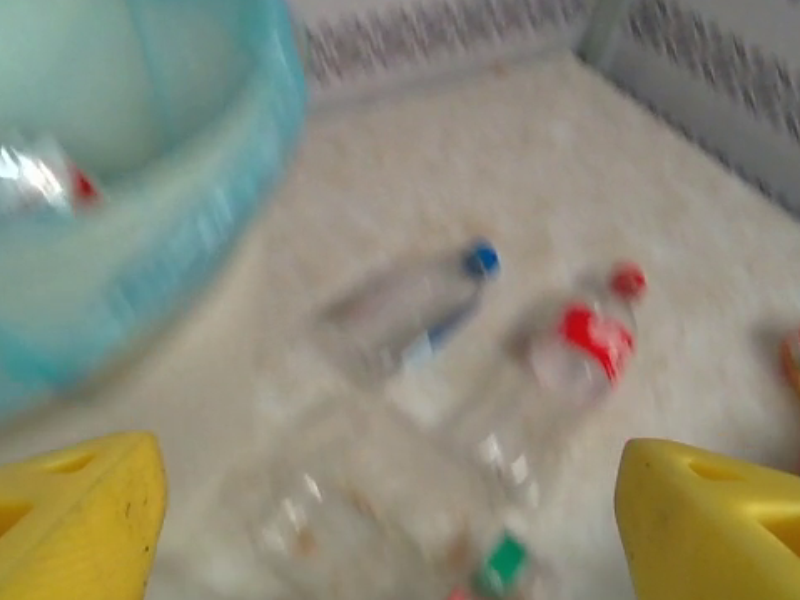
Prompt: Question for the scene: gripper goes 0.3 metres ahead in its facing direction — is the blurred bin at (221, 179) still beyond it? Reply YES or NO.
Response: NO

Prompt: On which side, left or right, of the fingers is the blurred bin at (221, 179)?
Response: left

